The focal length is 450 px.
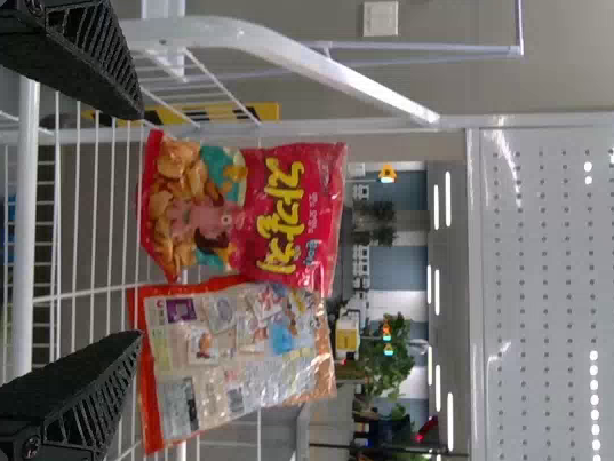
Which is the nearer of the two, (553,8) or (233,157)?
(233,157)

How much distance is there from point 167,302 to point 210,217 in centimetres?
9.9

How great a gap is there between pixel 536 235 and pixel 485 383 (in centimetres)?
17.5

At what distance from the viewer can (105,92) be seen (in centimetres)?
15.0

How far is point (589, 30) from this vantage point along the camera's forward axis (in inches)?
55.77

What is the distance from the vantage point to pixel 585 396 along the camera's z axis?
0.48 m

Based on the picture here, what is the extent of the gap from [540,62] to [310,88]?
30.28 inches

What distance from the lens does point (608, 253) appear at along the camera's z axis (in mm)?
481

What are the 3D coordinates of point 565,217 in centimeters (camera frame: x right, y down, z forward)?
(28.7, -1.4, 48.8)

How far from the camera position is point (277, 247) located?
1.517 feet

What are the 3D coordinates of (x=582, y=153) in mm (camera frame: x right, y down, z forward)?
(307, -85, 488)

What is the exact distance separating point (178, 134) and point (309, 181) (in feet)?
0.62

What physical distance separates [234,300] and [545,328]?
1.128 ft

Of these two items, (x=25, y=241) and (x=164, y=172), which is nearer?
(x=25, y=241)

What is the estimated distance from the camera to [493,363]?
49.5 centimetres

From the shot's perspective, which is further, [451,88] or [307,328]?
[451,88]

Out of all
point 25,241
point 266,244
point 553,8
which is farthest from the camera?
point 553,8

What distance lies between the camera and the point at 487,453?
0.49 metres

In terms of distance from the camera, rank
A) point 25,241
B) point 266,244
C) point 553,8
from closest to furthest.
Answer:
point 25,241 → point 266,244 → point 553,8

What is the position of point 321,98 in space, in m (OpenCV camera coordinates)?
(0.053, -0.462, 1.570)

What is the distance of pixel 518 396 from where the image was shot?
0.49 m

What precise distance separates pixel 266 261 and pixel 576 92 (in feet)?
4.61

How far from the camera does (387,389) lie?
26.154ft
